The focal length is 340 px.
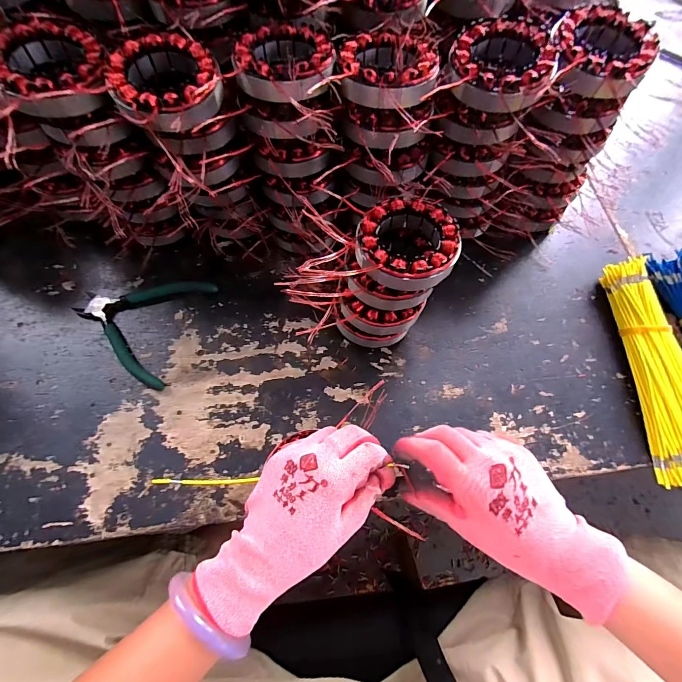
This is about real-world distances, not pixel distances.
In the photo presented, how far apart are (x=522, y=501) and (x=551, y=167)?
0.346 m

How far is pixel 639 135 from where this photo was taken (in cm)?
52.1

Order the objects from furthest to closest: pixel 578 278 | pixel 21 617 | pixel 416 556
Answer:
pixel 416 556, pixel 578 278, pixel 21 617

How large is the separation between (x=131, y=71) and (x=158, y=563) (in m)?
0.491

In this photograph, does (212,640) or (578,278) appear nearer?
(212,640)

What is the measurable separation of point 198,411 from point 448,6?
498 millimetres

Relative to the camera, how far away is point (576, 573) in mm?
220

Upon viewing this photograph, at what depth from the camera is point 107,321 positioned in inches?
14.78

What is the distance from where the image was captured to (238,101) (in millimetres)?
315

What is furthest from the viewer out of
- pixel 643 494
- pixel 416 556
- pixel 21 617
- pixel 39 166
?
pixel 643 494

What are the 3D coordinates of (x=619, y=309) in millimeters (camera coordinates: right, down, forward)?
(315, -36, 386)

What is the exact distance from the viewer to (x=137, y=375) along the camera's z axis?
0.354 metres

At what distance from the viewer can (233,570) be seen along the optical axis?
22.5 cm

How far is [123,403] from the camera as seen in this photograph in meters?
0.344

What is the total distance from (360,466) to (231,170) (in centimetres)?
30.8

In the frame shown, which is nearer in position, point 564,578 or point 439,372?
point 564,578

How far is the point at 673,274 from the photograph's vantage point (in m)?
0.392

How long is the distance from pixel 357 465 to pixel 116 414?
25.3 centimetres

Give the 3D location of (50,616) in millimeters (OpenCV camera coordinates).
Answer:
(-254, 241, 300)

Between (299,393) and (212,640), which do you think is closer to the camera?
(212,640)

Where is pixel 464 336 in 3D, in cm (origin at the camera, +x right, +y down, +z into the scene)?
(14.1, -0.5, 39.1)

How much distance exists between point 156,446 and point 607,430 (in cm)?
44.8

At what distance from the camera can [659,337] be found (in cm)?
36.3
